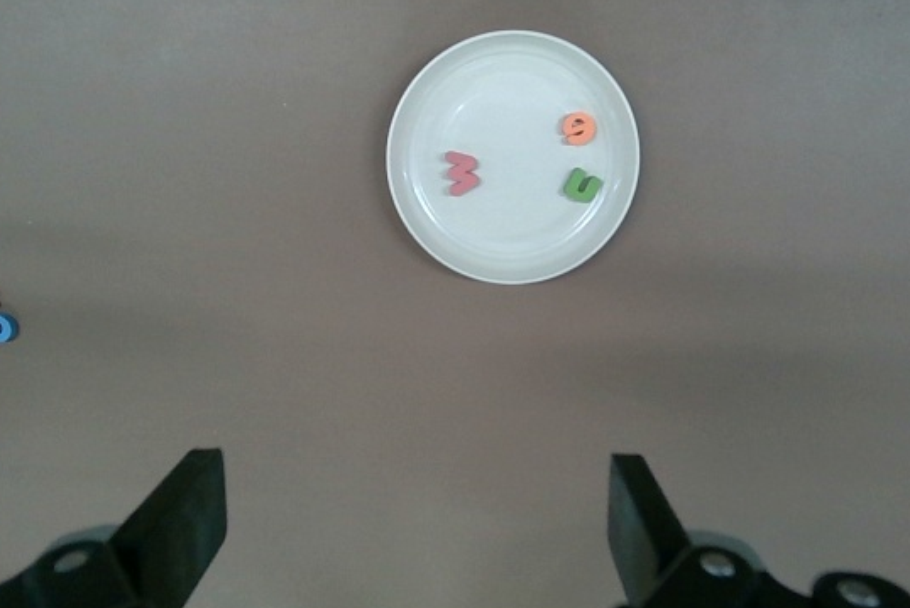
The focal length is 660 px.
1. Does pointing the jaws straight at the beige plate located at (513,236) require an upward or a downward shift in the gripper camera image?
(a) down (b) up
(b)
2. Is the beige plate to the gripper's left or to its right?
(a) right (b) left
(a)
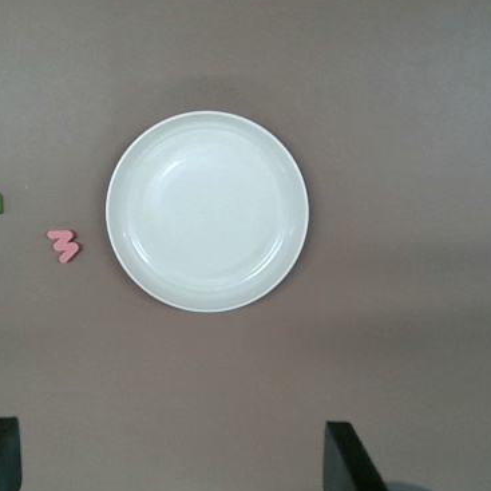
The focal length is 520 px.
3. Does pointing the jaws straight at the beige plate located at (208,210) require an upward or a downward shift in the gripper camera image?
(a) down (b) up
(b)
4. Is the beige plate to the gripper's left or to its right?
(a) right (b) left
(a)
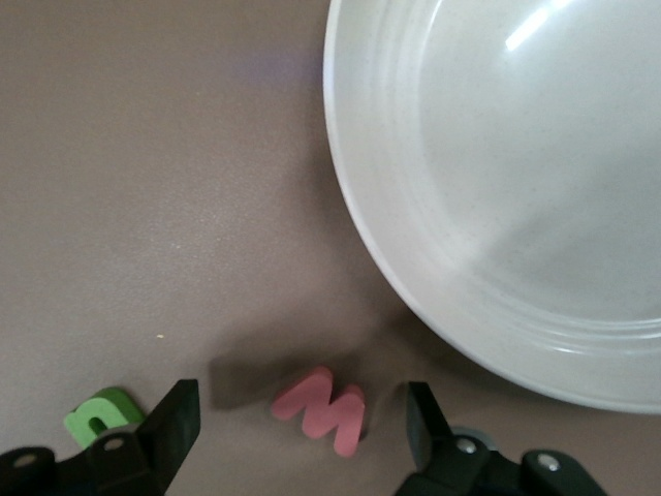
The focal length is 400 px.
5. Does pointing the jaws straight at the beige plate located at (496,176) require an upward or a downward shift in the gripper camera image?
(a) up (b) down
(a)
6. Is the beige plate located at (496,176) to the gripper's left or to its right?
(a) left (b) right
(b)
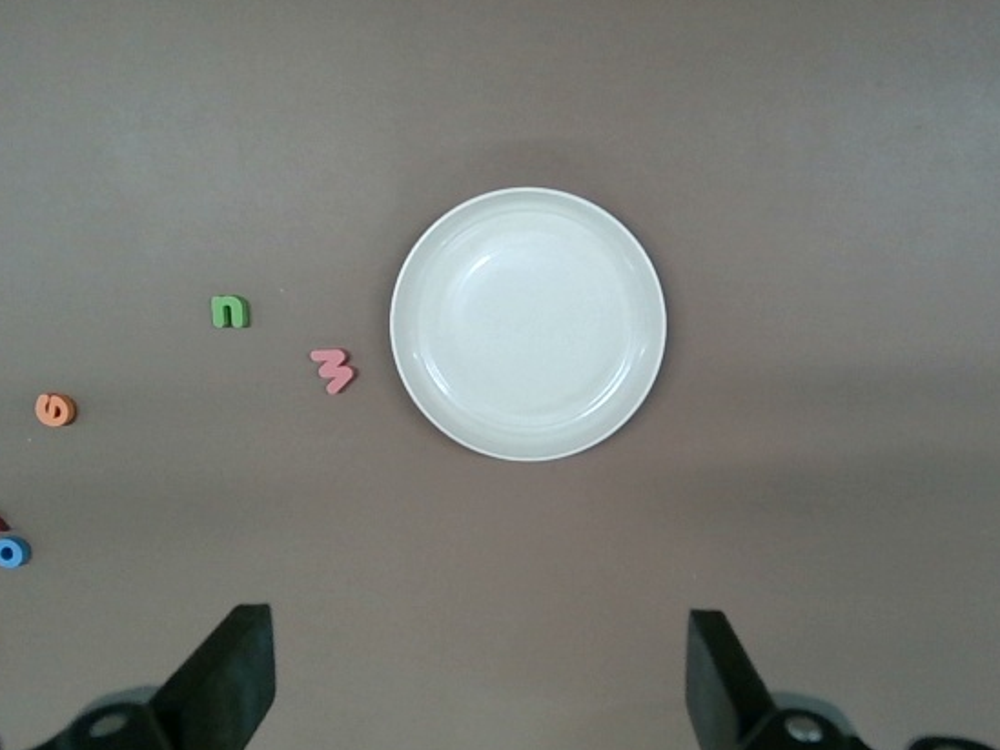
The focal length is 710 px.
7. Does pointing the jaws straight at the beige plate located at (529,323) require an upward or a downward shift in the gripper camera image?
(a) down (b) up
(b)
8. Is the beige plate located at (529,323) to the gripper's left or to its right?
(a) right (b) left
(a)
